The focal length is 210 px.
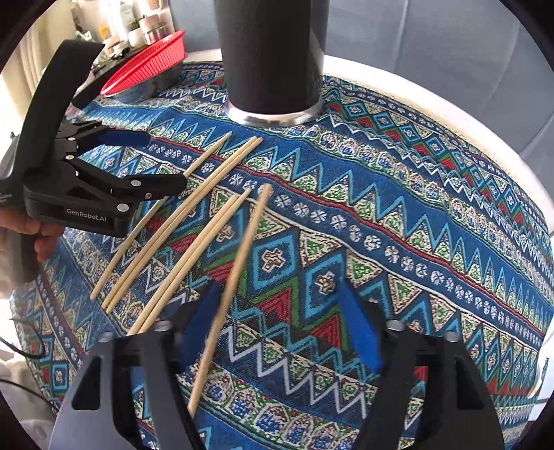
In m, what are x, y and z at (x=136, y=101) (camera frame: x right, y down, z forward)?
(-0.239, -0.219, 0.254)

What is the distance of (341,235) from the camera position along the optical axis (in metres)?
0.141

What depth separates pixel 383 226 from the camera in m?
0.143

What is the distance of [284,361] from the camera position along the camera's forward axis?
10.5 cm

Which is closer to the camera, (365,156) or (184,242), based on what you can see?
(184,242)

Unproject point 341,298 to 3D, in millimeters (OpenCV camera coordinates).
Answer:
(36, 38, 112)

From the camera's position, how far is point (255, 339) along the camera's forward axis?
11.2 cm

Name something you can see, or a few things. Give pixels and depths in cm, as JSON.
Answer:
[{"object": "round table", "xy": [432, 114], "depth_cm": 23.0}]

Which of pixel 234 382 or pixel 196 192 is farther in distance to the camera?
pixel 196 192

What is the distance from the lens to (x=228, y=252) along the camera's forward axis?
13.6 cm

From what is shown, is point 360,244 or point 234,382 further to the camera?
point 360,244

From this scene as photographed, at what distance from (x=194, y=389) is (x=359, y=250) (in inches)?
5.52

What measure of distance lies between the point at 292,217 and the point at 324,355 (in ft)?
0.305

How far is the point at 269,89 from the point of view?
0.544ft

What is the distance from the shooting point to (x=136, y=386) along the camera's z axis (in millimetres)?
91

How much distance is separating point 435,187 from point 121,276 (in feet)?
0.918

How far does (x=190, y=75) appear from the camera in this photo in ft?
0.951

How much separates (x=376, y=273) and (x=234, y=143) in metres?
0.164
